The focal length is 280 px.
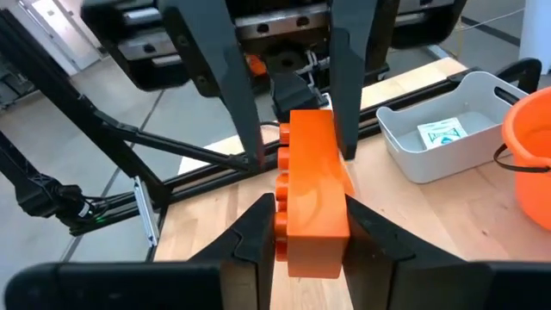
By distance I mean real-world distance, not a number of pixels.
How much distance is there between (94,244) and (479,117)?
238.9 centimetres

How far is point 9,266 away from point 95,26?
10.094ft

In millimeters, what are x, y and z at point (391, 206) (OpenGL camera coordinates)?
(182, -79, -440)

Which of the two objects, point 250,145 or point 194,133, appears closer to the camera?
point 250,145

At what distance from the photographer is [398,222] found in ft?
1.370

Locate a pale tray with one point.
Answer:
(448, 141)

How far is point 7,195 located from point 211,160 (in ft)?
13.363

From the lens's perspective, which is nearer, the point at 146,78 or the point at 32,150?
the point at 146,78

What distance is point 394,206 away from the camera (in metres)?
0.439

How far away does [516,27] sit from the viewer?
6.780 ft

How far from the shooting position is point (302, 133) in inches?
4.48

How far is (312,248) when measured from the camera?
86 millimetres

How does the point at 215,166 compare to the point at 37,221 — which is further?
the point at 37,221

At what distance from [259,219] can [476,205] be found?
16.88 inches

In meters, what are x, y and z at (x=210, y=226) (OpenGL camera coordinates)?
(-0.133, -0.141, -0.556)

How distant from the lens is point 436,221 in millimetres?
396

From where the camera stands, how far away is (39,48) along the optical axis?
44.6 centimetres

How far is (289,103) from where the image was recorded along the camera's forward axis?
497mm
